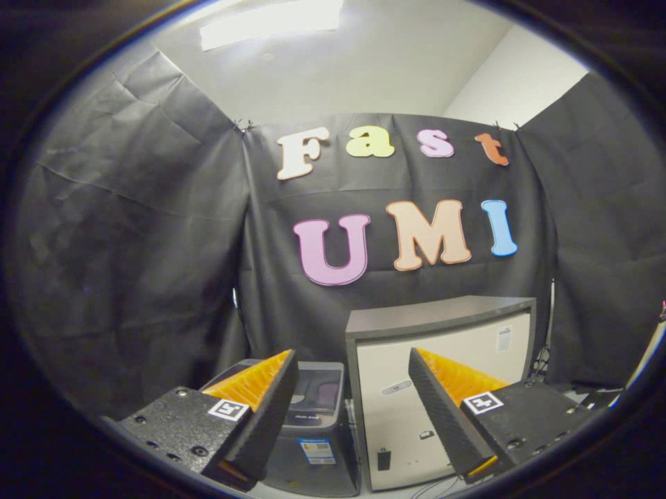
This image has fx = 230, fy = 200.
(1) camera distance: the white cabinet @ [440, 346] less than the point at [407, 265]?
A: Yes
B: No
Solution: A
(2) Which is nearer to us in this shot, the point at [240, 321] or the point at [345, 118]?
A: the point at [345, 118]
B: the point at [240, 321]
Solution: B
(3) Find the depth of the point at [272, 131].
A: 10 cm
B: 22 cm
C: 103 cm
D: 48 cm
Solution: C
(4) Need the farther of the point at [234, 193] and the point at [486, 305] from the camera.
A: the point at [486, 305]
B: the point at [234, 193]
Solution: B
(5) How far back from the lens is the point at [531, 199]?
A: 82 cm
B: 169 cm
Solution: A
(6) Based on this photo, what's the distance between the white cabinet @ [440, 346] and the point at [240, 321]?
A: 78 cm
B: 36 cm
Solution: A
